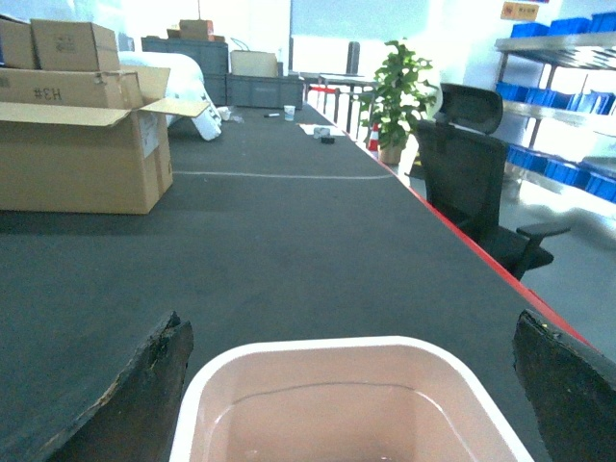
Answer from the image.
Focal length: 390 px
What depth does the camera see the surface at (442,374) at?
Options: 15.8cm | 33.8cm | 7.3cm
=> 33.8cm
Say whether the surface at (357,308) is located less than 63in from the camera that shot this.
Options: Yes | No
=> Yes
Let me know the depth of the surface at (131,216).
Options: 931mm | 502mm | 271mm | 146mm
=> 931mm
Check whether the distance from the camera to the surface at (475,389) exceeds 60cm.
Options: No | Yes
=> No
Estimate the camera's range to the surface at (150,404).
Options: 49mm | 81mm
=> 81mm
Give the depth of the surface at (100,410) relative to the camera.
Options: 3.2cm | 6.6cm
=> 6.6cm
